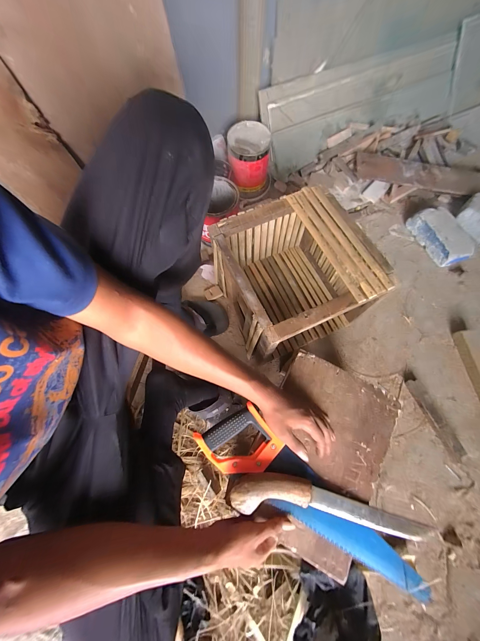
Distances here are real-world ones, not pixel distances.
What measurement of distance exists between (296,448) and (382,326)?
53.8 centimetres

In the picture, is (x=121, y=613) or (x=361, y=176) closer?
(x=121, y=613)

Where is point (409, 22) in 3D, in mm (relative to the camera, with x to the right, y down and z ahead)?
(609, -1067, 839)

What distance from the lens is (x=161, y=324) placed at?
0.315 m

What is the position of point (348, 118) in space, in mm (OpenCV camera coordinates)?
(421, -785, 911)

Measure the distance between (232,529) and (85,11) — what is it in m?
1.080

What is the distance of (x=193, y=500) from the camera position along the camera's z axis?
0.602 meters

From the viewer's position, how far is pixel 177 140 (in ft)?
0.866

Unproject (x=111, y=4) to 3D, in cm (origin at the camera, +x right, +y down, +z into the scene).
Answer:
(-28.4, -69.9, 51.9)

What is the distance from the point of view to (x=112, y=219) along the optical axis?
29.2 cm

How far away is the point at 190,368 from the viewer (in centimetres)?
36.5

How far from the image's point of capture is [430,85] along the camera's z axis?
100.4cm

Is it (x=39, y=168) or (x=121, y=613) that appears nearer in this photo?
(x=121, y=613)

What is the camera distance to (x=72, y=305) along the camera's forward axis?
237 millimetres

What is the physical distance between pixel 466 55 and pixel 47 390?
5.951 ft

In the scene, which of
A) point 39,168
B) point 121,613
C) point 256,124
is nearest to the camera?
point 121,613

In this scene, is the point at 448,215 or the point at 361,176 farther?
the point at 361,176

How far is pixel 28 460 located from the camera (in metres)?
0.263

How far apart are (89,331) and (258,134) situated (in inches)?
33.16

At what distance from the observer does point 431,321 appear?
0.747 meters

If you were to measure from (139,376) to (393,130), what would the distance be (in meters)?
1.361

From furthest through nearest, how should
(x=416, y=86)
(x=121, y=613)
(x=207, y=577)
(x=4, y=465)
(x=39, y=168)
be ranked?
(x=416, y=86), (x=39, y=168), (x=207, y=577), (x=121, y=613), (x=4, y=465)

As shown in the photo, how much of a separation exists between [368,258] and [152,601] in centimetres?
73.8
